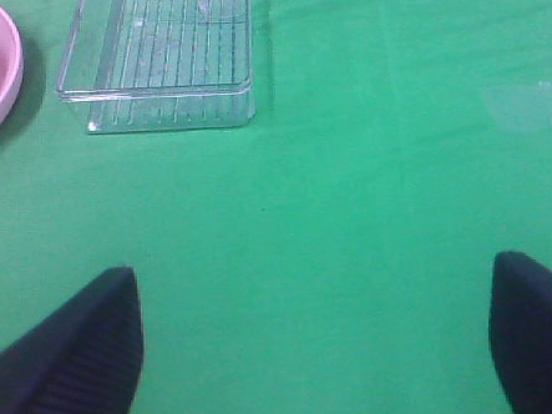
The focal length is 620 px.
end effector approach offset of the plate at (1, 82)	36.7 cm
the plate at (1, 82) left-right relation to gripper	left
